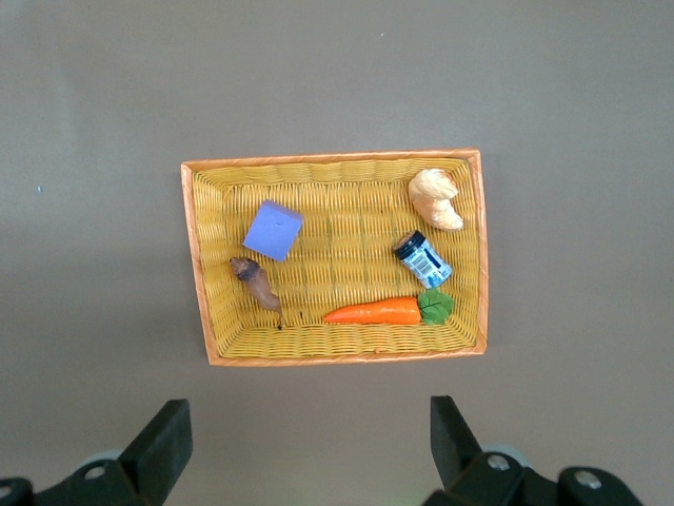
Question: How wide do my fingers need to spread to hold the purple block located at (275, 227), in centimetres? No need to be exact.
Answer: 6 cm

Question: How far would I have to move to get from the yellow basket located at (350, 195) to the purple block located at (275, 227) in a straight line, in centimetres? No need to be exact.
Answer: 12 cm

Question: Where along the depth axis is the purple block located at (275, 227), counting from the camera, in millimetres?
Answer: 541 mm

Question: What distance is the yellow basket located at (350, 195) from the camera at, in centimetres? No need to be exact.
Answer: 59 cm

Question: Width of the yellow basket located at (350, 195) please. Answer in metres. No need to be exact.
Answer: 0.39 m

